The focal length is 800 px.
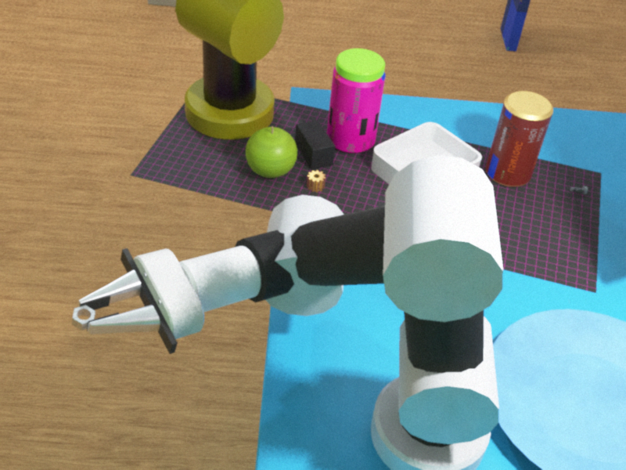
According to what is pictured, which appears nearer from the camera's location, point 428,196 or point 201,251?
point 428,196

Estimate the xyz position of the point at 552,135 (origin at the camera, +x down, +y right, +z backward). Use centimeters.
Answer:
(-15.4, 36.9, -123.2)

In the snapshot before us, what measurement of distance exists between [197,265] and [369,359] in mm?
234

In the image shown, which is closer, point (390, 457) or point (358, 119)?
point (390, 457)

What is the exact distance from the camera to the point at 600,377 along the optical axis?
0.891 meters

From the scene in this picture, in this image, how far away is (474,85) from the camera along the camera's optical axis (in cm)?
254.0

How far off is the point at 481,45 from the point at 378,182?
1.780 meters

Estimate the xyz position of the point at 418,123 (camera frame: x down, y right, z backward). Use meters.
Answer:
(-0.172, 0.162, -1.229)

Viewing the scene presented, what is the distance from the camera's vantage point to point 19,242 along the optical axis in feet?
6.215

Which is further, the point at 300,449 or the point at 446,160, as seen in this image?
the point at 300,449

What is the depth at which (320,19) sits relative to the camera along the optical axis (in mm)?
2781

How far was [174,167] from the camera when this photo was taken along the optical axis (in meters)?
1.110

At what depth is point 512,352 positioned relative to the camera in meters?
0.894

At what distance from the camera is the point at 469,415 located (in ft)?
2.332

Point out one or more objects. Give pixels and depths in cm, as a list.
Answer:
- nut (82, 311): 74.3 cm
- can (519, 138): 107.1 cm
- jar (355, 99): 109.2 cm
- box (314, 144): 111.1 cm

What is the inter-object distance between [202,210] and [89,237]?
285mm

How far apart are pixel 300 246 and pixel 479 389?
22.7cm

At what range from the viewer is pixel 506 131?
3.534 ft
